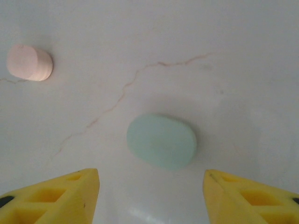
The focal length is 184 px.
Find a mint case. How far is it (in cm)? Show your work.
Pixel: (161, 141)
Endpoints: (127, 129), (195, 152)
Size in the image = √((195 - 127)² + (152 - 129)²) = 72 px
Actual size ≈ 6.0 cm
Depth = focal length × actual size / size in the image = 184 × 6.0 / 72 = 15.3 cm
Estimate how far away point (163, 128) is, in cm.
14.7
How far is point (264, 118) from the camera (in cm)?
14.1
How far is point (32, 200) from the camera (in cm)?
6.4
